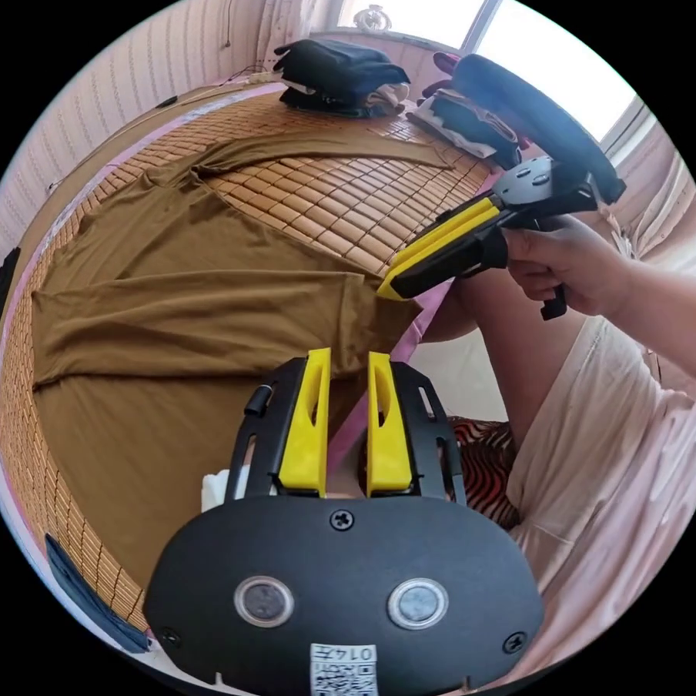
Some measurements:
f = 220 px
**Question:** Any idea how far the spot at pixel [432, 295] is from the spot at pixel [312, 217]? (Unit: mm)
**Answer:** 166

**Question:** Report the depth value at the spot at pixel [432, 295]. (Unit: mm)
**Answer:** 244

**Question:** What distance is the spot at pixel [326, 212] from the camera at? (Unit: mm)
**Answer:** 224

**Question:** Give the depth of the spot at pixel [255, 318] relative to the camera. (Unit: mm)
**Answer:** 172

**Question:** How far is the spot at pixel [326, 212] away from the spot at pixel [388, 389]? (Unit: mm)
**Answer:** 222

